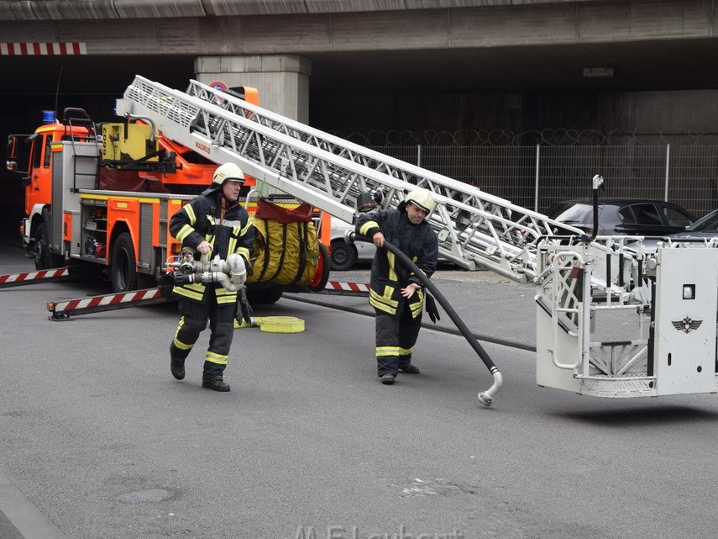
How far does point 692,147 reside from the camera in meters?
20.5

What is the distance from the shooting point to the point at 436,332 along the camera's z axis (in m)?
11.7

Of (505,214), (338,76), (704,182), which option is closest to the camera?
(505,214)

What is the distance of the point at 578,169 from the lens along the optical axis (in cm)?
2200

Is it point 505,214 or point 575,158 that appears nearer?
point 505,214

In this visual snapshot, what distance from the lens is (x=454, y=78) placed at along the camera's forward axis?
979 inches

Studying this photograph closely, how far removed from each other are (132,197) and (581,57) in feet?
38.0

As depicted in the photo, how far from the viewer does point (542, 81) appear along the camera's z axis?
25.2 meters

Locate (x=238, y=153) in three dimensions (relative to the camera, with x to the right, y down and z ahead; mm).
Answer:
(-1592, -1536, 12854)

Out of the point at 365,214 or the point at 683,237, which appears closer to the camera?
the point at 365,214

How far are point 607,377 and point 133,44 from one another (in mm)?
17274

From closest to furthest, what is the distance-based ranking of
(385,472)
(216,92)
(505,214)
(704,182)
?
(385,472) < (505,214) < (216,92) < (704,182)

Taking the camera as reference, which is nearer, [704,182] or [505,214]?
[505,214]

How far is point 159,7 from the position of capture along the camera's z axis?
2066 centimetres

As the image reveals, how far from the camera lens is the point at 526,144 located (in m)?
28.8

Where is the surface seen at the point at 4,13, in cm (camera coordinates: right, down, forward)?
(-777, -560, 2137)

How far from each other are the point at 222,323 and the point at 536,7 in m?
12.9

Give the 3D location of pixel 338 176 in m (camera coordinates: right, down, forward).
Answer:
(-0.25, -1.10, 11.44)

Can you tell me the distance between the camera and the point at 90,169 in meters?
15.0

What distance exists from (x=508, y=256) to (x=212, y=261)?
3058 millimetres

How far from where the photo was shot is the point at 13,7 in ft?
69.6

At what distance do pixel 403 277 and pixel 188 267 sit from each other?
6.49ft

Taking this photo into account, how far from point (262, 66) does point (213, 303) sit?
1401cm
